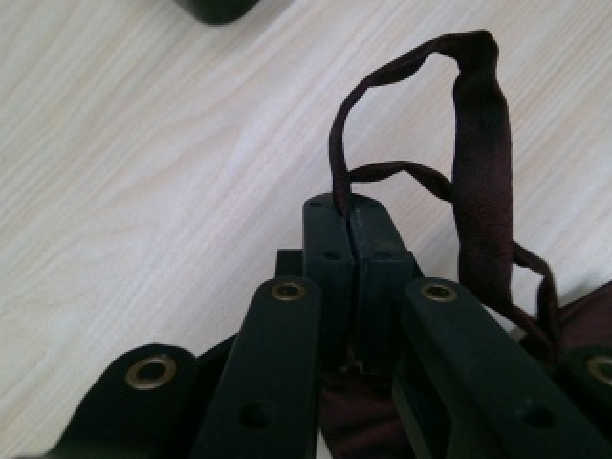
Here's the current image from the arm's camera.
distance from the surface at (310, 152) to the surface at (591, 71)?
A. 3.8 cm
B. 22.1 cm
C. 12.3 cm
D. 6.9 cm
C.
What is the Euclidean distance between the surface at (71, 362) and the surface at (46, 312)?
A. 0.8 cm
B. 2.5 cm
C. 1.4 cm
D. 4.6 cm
B.
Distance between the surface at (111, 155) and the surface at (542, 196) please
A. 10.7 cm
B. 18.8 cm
B.
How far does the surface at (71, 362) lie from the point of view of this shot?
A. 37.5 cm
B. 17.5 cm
B.
